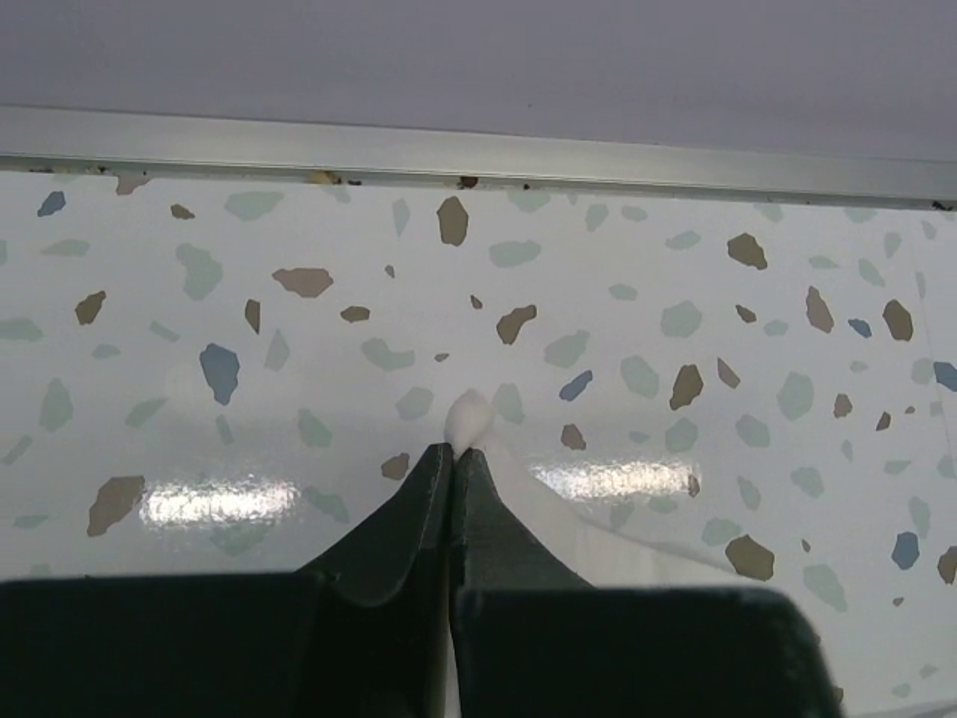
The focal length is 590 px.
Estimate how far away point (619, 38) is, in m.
0.204
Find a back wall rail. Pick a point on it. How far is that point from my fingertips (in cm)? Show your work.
Where the fingertips would meet: pixel (455, 460), depth ≈ 14.8 cm
Back wall rail: pixel (479, 150), depth ≈ 23.7 cm
Ahead = object depth - fingertip depth = 23.7 - 14.8 = 8.9 cm
Right of the fingertips ≈ 0.5 cm
Down from the fingertips ≈ -11.1 cm
Total distance = sqrt(ahead^2 + right^2 + down^2) = sqrt(8.9^2 + 0.5^2 + (-11.1)^2) = 14.2 cm
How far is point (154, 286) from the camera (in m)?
0.204
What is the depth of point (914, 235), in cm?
26.8
